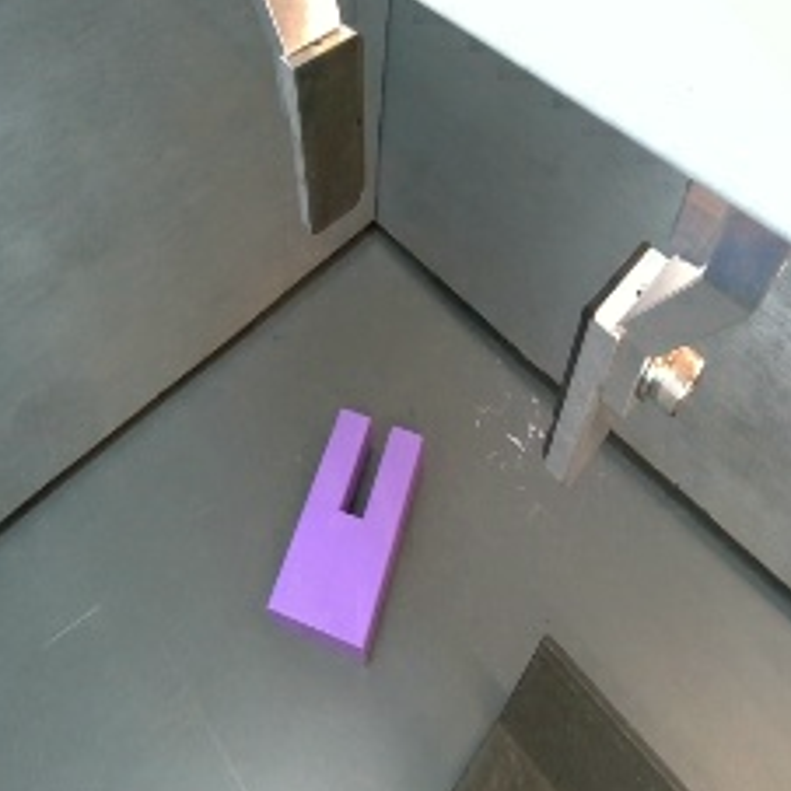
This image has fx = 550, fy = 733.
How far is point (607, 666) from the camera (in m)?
0.28
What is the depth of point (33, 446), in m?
0.31
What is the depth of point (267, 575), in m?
0.30
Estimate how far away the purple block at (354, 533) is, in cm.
28.6
